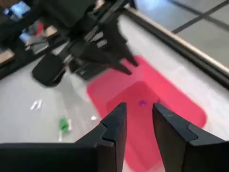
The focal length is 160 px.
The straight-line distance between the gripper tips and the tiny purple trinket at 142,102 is 210 mm.
